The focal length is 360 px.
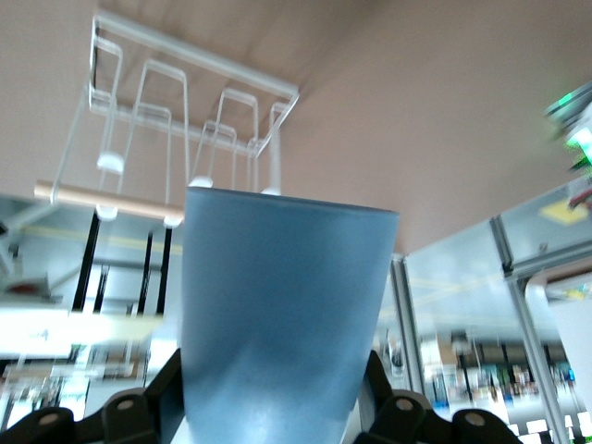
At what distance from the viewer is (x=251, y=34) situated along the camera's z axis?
371mm

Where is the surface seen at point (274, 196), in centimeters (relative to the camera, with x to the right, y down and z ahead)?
(-0.6, -0.8, 9.4)

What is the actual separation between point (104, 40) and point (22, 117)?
0.188 meters

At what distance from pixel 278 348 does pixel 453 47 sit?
418mm

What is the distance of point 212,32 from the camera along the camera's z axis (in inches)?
14.42

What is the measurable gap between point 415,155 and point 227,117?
308mm

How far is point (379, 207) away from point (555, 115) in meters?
0.334

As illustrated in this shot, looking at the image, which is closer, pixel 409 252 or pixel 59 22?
pixel 59 22

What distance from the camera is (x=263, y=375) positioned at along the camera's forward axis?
4.19 inches

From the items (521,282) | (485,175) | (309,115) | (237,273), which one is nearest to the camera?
(237,273)

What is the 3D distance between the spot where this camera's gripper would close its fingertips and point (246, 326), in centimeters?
7.0

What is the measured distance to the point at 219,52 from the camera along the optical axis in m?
0.388

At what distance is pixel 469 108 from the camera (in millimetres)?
491

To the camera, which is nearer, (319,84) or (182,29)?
(182,29)

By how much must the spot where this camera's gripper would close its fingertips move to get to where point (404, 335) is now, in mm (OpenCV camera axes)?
(308, 245, 842)

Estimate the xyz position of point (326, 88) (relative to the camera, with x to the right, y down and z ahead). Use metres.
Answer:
(0.035, -0.171, 0.444)

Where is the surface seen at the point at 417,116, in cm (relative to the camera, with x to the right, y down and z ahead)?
(16.6, -15.4, 49.9)

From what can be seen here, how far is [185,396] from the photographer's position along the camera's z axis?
124mm

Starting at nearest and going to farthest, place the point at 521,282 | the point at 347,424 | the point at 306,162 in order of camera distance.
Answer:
1. the point at 347,424
2. the point at 306,162
3. the point at 521,282

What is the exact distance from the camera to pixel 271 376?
10.6 centimetres

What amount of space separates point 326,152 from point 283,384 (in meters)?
0.489

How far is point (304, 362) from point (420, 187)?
628mm

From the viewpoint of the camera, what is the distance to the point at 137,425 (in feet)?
0.313

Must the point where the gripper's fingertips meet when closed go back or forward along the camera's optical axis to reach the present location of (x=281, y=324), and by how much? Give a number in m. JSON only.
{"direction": "back", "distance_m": 0.062}

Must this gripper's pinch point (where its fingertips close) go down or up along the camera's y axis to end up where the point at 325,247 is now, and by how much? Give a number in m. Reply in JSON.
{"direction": "up", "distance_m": 0.056}

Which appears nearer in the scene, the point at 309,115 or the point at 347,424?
the point at 347,424

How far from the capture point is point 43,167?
0.559 metres
